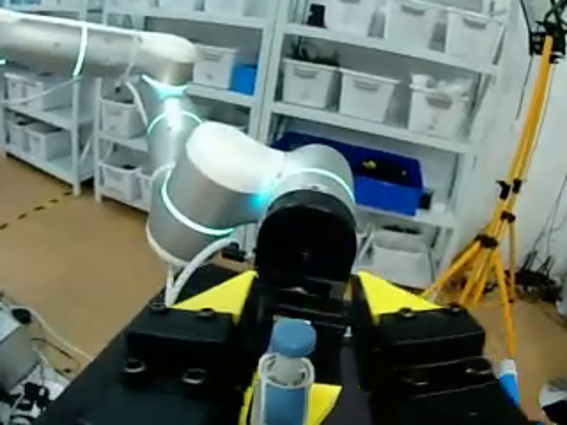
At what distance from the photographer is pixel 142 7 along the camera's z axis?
190.5 cm

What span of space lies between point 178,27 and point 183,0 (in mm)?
443

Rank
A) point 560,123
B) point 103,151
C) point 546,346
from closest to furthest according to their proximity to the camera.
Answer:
point 546,346 < point 560,123 < point 103,151

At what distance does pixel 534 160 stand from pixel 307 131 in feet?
5.066

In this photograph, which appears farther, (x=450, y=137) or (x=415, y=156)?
(x=415, y=156)

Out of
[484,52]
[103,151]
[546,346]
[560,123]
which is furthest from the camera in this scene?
[103,151]

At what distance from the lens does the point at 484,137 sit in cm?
166.6

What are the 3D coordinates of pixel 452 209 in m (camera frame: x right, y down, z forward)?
(0.963, 0.012, 1.996)

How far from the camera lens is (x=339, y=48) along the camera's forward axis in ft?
6.652

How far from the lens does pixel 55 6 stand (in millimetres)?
2032

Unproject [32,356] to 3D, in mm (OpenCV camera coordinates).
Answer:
(-925, 586, 1092)

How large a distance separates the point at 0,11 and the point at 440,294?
7.736ft

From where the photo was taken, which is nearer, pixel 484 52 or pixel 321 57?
pixel 484 52

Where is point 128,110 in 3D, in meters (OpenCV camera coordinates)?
(-0.978, -0.598, 2.133)

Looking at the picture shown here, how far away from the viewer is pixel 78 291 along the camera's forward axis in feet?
5.614

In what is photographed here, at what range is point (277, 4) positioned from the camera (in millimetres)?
1666

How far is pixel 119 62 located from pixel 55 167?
255.3 centimetres

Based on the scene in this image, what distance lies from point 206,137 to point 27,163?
3294 mm

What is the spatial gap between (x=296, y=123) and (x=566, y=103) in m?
1.830

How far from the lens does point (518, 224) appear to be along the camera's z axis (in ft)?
7.280

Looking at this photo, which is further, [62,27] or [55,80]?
[55,80]

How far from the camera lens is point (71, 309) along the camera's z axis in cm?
158.9

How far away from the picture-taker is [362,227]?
2.246 m
